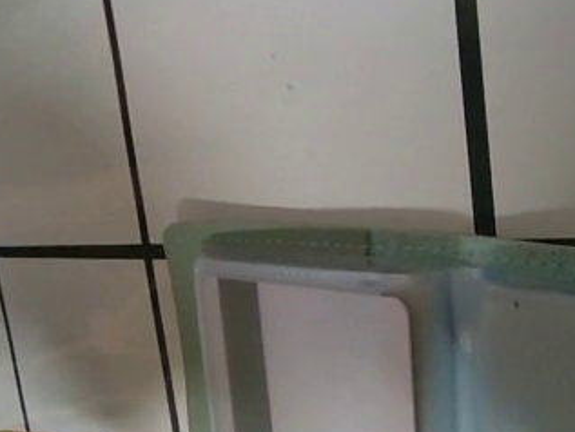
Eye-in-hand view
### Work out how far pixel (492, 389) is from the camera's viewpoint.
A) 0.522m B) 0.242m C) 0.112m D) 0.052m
C) 0.112m

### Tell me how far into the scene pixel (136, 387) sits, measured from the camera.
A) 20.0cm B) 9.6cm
A) 20.0cm

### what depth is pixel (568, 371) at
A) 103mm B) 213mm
A) 103mm

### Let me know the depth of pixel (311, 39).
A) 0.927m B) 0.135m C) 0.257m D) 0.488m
B) 0.135m

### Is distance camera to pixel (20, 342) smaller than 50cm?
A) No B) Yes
B) Yes

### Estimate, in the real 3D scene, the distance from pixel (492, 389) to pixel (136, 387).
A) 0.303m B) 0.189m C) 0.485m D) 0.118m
D) 0.118m

